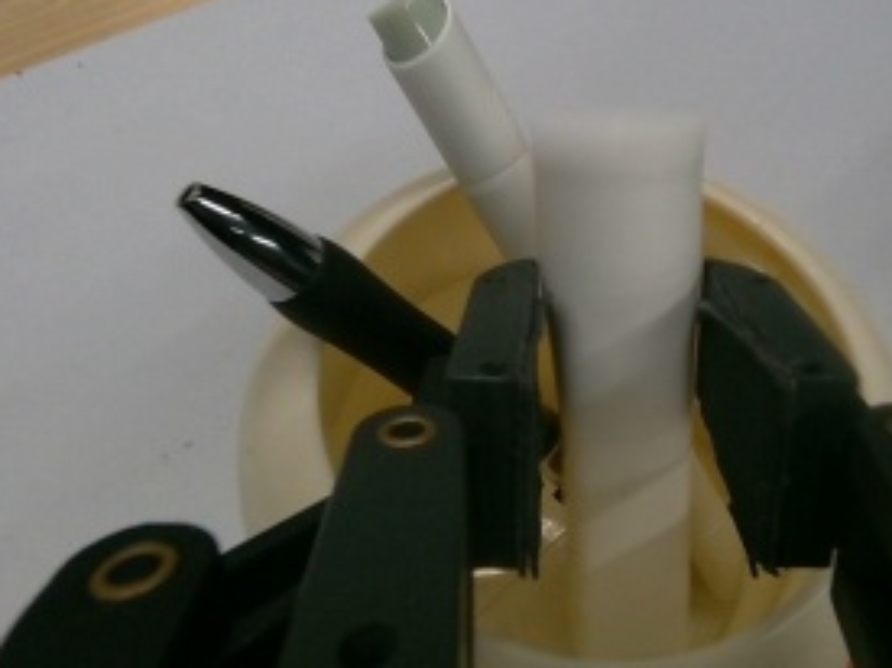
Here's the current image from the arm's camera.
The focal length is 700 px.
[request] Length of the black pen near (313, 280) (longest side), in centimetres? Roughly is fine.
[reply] Around 3cm long.
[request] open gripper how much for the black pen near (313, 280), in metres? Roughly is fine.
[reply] About 0.01m, judging by the image.
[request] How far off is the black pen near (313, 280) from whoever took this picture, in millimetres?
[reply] Maybe 85mm.
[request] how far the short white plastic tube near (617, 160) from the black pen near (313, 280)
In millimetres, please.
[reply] Somewhere around 39mm.
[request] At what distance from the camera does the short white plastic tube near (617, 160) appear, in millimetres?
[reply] 79mm.
